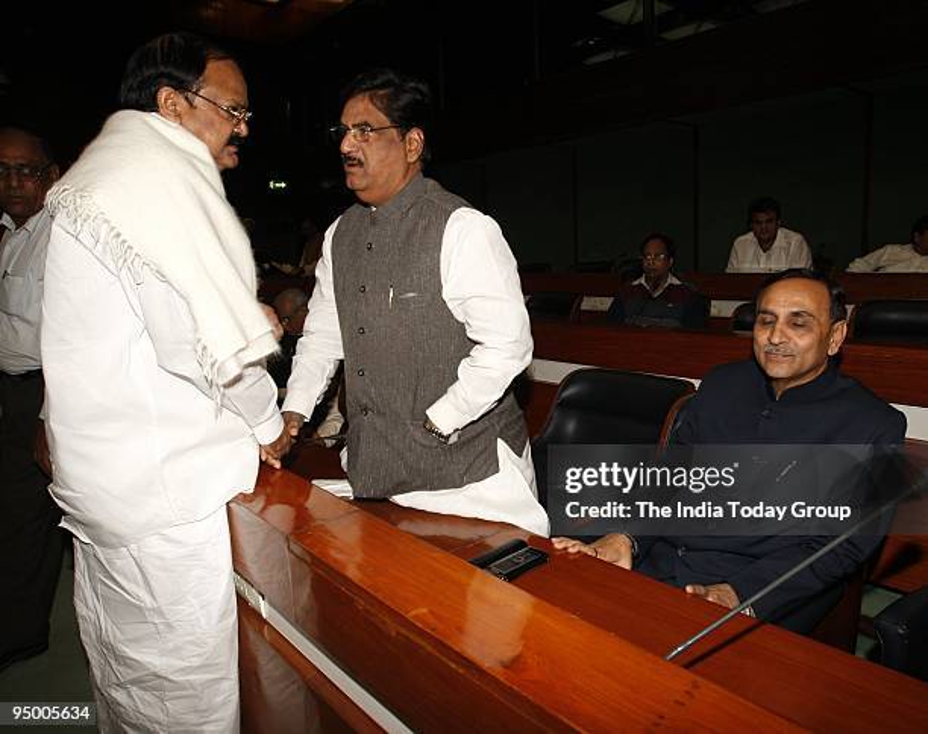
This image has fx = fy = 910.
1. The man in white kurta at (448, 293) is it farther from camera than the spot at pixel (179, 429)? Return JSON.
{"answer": true}
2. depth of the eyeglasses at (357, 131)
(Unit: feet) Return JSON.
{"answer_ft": 6.2}
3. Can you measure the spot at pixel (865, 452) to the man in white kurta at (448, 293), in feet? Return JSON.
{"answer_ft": 3.1}
